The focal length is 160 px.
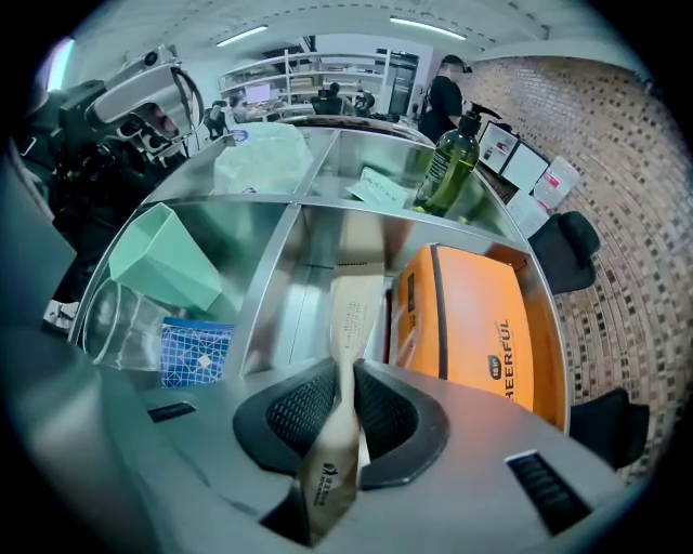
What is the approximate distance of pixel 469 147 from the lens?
16.6cm

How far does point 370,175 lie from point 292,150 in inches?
6.06

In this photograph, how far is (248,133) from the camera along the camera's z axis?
18.5cm

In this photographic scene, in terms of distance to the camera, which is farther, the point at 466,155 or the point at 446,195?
the point at 446,195

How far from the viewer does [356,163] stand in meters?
0.297

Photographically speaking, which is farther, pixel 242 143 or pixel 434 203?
pixel 434 203

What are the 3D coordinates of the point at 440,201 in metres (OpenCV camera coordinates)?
(0.186, -0.135, 0.253)

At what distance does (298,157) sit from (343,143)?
116 mm

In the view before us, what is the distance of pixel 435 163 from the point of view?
21.2cm

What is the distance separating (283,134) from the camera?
19.3cm

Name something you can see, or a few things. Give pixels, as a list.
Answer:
- orange box (476, 326)

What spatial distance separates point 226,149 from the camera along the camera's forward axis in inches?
7.34

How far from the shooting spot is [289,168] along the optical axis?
0.219 meters

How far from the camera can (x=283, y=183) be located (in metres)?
0.230

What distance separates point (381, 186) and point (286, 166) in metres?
0.178

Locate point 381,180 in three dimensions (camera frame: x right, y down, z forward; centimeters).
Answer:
(8.6, -18.9, 28.8)

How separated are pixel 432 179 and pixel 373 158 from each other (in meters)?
0.127
